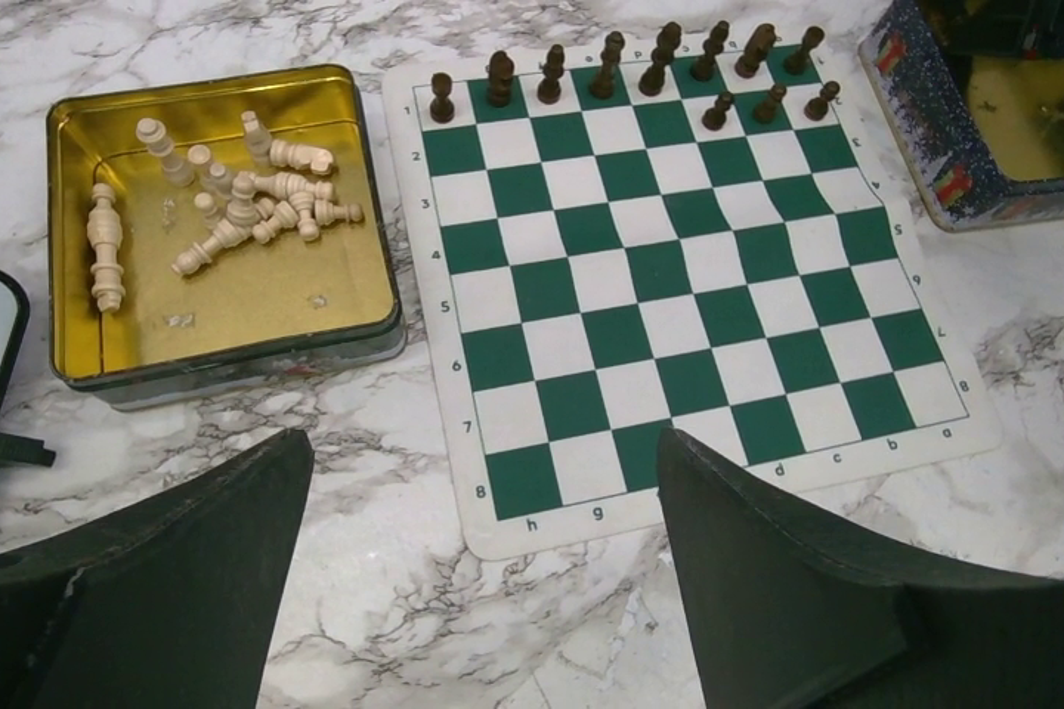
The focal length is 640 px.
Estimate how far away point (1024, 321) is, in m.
0.42
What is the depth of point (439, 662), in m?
0.33
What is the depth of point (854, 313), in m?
0.41
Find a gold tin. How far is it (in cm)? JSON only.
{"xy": [282, 310], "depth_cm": 37.6}
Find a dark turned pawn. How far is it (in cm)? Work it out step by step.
Position in the image: (551, 70)
Edges: (547, 104), (556, 45)
Apparent size = sqrt((556 - 547)^2 + (104 - 45)^2) = 60 px
Real size: about 4.1 cm
Depth = focal length * real size / apparent size = 640 * 4.1 / 60 = 43.7 cm
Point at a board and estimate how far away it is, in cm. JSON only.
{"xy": [674, 279], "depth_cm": 40.5}
